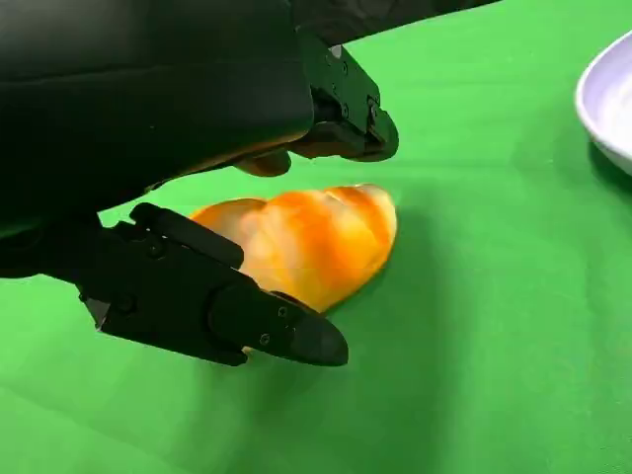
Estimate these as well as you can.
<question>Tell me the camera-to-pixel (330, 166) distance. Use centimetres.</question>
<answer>27.1</answer>
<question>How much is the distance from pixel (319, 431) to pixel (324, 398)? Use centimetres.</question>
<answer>1.2</answer>
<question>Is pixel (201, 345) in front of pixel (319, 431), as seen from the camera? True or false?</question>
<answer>true</answer>
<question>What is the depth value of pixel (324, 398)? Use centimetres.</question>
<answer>15.0</answer>
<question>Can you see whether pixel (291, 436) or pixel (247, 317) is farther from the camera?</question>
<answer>pixel (291, 436)</answer>
